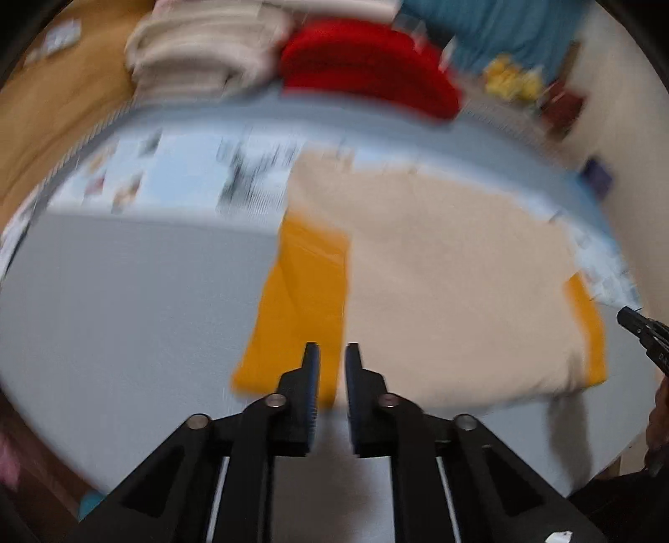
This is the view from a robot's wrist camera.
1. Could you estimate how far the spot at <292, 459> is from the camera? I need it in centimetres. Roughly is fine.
That's 19 centimetres.
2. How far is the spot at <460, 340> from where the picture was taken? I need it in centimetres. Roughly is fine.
Roughly 26 centimetres from the viewpoint.
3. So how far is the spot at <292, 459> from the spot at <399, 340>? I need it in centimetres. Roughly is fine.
It comes to 16 centimetres.
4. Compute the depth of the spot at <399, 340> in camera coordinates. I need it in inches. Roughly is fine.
10 inches or so.
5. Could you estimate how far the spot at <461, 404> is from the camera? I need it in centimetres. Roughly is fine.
It's 22 centimetres away.
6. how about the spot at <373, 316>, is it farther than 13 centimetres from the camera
yes
